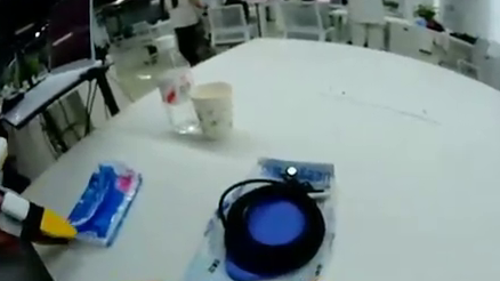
Determine the physical width of the paper cup at x=211, y=98. Report lengths in millimetres.
57 mm

Compute the depth of the paper cup at x=211, y=98 in camera coordinates. Report lengths in millimetres.
346 mm

How far is the bottle at x=176, y=81 from me, looking through this camera, in millimetres?
370 mm

